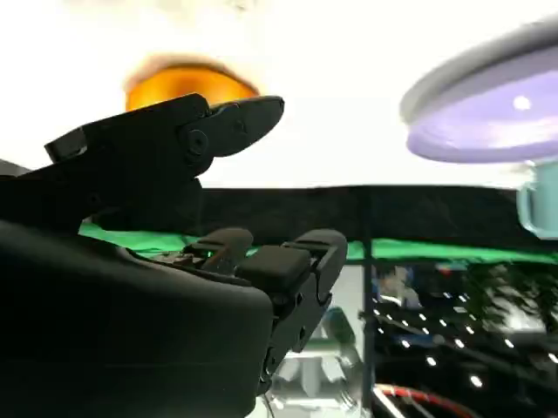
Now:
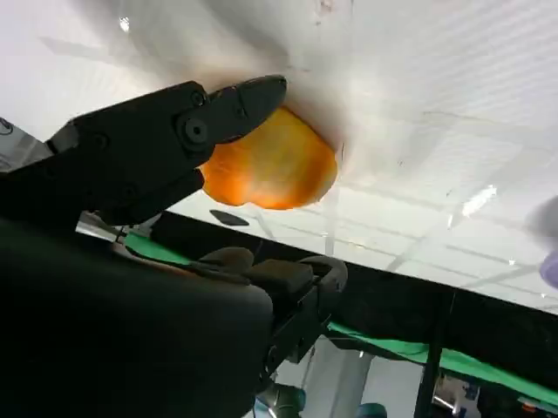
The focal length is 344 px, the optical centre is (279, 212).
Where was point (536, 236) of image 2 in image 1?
[403, 126]
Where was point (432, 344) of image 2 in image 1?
[364, 240]
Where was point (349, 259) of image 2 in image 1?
[283, 185]
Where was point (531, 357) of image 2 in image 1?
[435, 226]
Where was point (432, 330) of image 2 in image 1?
[361, 228]
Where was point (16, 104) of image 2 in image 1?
out of view
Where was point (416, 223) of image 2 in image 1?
[326, 138]
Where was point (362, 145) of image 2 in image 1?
[277, 89]
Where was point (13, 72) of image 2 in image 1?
out of view
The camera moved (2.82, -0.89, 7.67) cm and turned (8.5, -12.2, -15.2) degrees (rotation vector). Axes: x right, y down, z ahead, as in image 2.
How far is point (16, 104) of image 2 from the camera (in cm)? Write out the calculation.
Same point in image 1: out of view, so can't triangulate
Depth ≈ 28.2 cm
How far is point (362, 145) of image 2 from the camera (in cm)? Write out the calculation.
Same point in image 1: (277, 89)
Lens distortion: small
Corrected for the turn = (277, 89) rotated by (-8.5, 12.2, 15.2) degrees = (375, 154)
Parallax in x = 375 - 362 = 13 px
Pixels from centre = 375 - 279 = 96 px
Depth = (focal length · move right - pixels from centre · move ahead) / parallax = (344 · 2.82 - 96 · 7.67) / 13 = (970.08 - 736.32) / 13 = 233.76 / 13 = 18.0 cm
